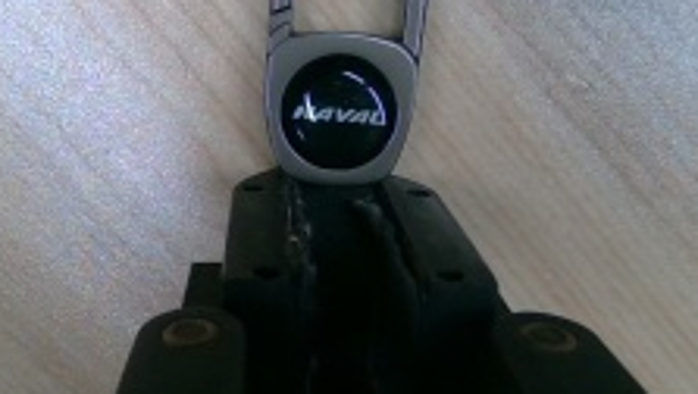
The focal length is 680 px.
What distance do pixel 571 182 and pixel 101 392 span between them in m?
0.085

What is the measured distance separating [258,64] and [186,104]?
1.2cm

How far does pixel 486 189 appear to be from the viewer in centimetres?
10.8

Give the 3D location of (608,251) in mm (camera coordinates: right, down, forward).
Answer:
(41, 9, 113)

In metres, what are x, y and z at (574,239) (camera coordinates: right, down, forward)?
(0.035, 0.007, 0.112)

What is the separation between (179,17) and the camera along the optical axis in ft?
0.315

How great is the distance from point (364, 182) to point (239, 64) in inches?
1.10

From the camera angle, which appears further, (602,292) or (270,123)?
(602,292)

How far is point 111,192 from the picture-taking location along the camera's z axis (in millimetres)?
103

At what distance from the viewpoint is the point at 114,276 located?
0.350 ft

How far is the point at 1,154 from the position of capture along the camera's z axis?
3.91 inches

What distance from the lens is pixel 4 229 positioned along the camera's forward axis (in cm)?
10.3

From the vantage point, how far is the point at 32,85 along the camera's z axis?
3.81 inches

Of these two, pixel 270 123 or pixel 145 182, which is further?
pixel 145 182

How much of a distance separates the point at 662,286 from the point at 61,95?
0.099 m

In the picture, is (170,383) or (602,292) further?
(602,292)

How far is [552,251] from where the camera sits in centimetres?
11.2

